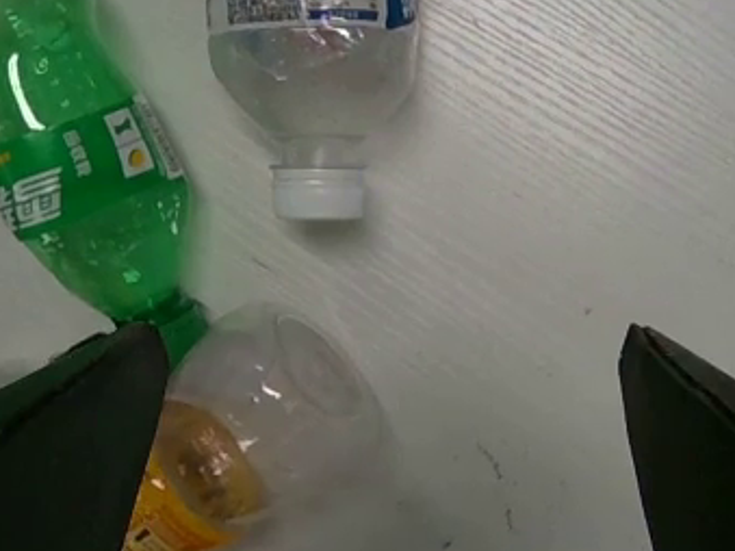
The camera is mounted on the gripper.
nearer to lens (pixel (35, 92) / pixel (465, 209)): pixel (35, 92)
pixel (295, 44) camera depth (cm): 25
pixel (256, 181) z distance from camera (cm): 32
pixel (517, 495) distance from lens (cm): 32
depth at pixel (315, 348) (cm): 30
